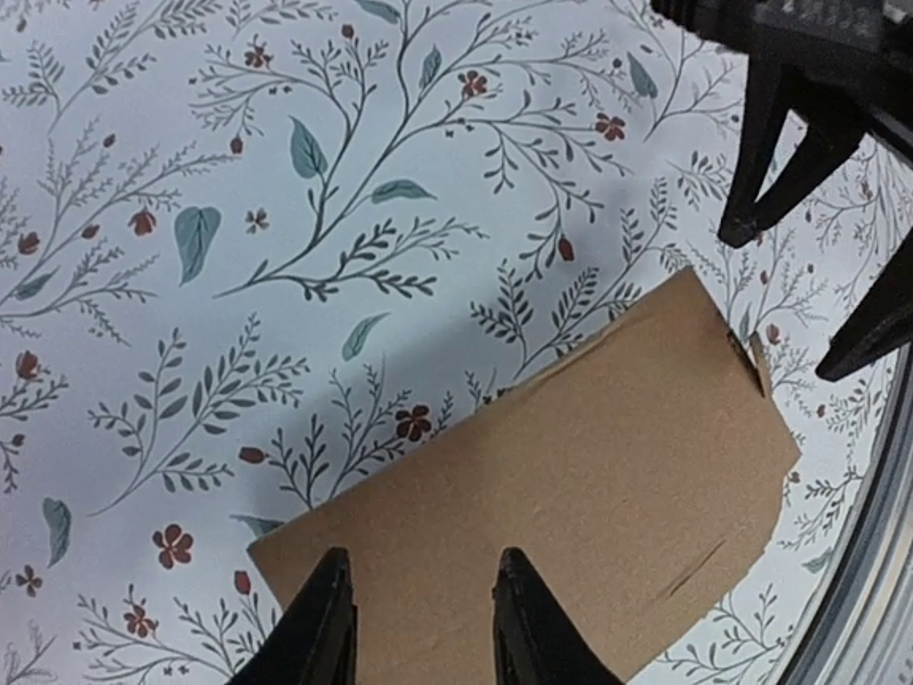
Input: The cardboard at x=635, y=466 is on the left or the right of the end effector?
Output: Right
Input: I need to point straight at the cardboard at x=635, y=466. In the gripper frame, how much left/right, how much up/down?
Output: Right 7 cm / down 3 cm
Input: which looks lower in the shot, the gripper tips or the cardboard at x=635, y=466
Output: The gripper tips
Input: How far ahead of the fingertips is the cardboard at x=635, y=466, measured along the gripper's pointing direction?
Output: 6 cm
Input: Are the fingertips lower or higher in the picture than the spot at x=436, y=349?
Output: Lower
